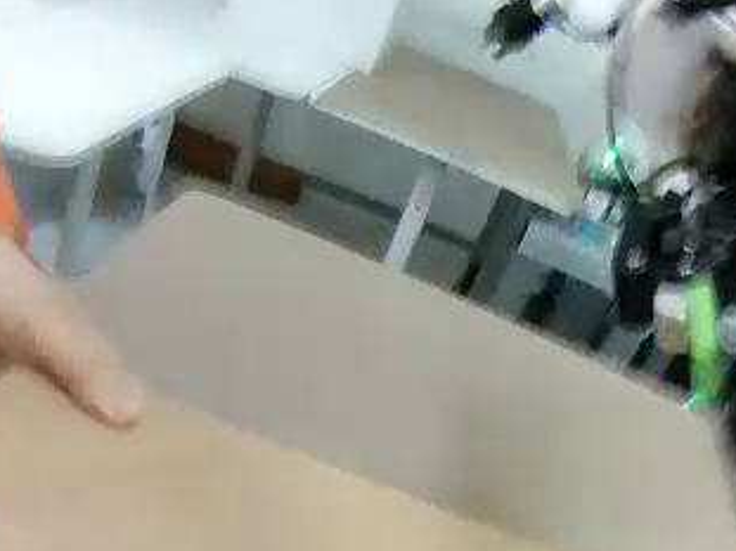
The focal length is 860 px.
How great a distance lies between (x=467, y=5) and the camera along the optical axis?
2730 mm

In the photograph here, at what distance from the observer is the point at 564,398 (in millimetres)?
752

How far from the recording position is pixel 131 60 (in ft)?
3.689

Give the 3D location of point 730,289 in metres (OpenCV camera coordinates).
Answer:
(0.132, 0.002, 0.295)

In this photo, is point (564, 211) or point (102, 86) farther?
point (564, 211)

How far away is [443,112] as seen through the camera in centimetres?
186.8

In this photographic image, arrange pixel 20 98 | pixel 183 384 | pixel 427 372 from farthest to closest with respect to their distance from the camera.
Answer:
pixel 20 98 > pixel 427 372 > pixel 183 384

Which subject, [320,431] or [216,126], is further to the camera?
[216,126]

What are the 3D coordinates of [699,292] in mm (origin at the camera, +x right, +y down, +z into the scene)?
(109, 3, 270)

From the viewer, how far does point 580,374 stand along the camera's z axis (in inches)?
31.82

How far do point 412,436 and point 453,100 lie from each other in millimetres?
1490

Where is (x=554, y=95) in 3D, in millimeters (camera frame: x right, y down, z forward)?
(615, -595, 2750)

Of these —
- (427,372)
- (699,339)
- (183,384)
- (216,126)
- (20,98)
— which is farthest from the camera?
(216,126)

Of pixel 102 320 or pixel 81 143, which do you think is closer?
pixel 102 320

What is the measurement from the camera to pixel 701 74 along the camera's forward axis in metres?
0.347

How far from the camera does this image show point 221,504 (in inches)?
12.91

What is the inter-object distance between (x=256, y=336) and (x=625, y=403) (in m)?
0.372

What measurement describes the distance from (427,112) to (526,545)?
1.515m

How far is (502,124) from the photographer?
1982 mm

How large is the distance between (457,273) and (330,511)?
254.9 cm

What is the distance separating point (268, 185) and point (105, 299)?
2.361 m

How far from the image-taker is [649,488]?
67.8cm

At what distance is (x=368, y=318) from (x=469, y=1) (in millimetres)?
2220
